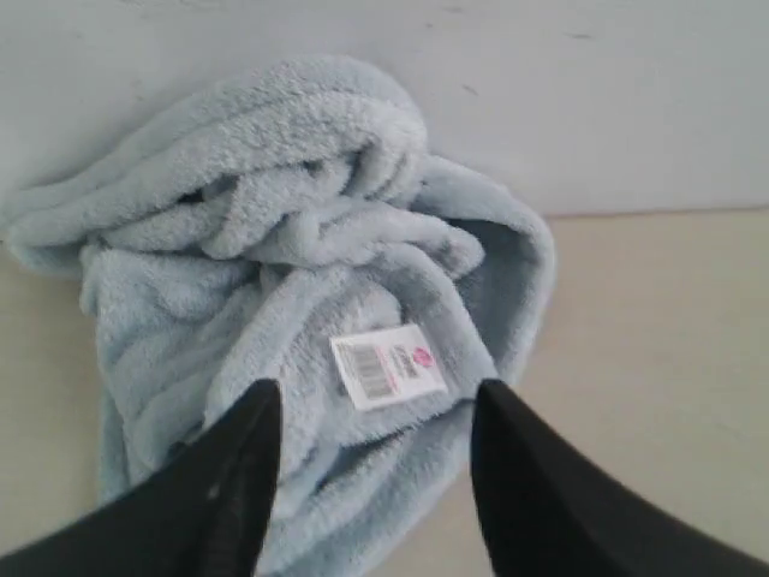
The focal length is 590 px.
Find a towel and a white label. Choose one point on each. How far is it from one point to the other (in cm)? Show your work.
Towel: at (281, 215), depth ≈ 23.3 cm
White label: at (388, 367), depth ≈ 22.8 cm
Difference across the image ≈ 7.2 cm
Depth difference = 23.3 - 22.8 = 0.5 cm
Distance = √(difference across the image² + depth difference²) = √(7.2² + 0.5²) = 7.2 cm
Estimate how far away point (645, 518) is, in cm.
7.2
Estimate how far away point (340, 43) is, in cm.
24.7
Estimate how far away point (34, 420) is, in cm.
33.8
